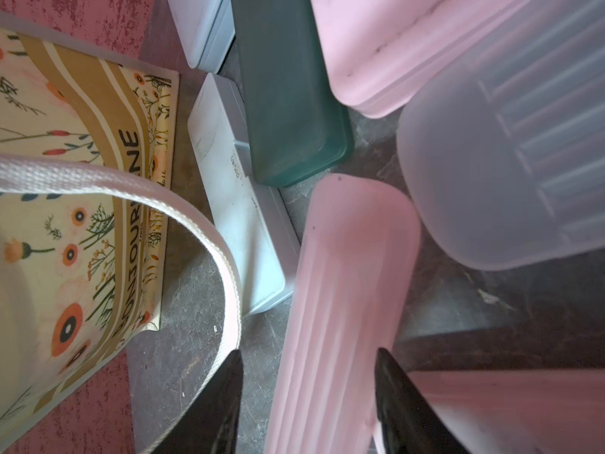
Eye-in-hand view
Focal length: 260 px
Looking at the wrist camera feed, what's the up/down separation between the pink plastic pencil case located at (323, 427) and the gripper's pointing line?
I'd say 54 millimeters down.
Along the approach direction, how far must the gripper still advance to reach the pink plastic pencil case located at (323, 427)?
The pink plastic pencil case located at (323, 427) is 8 millimeters ahead.
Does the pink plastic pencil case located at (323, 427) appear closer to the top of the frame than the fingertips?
No.
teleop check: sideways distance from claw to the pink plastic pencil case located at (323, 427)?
That's 8 millimeters to the right.
